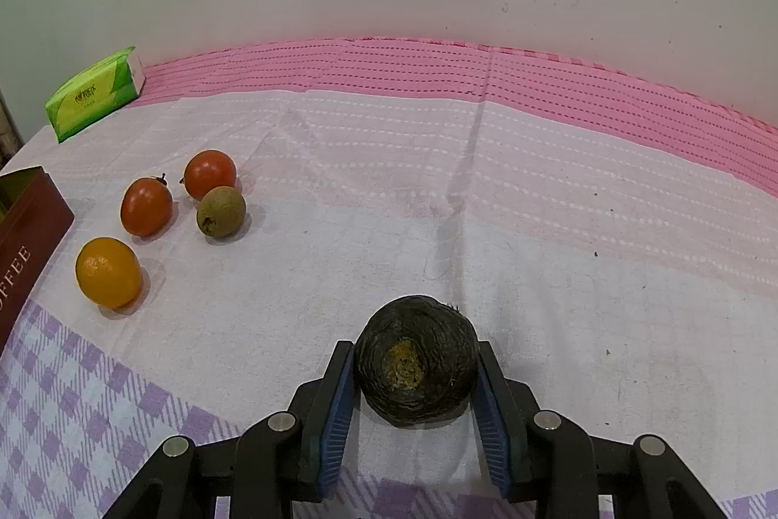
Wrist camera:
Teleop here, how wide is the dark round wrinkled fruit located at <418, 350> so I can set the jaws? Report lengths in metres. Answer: 0.038 m
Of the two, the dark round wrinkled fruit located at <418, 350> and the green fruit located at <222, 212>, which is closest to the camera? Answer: The dark round wrinkled fruit
